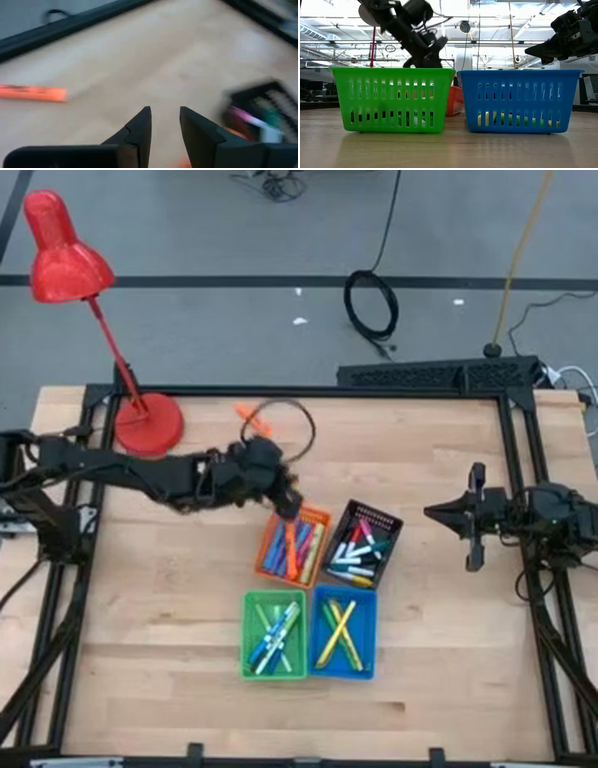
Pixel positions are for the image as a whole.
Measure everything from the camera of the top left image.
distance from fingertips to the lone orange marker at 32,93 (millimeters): 205
